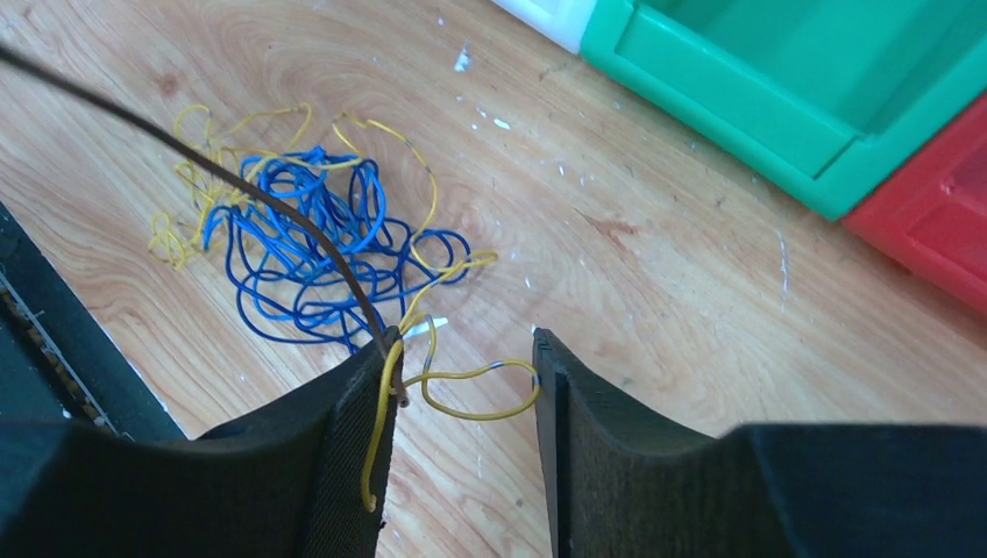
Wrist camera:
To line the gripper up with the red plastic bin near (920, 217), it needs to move 15 centimeters to the right.
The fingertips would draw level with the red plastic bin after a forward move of 4 centimeters.
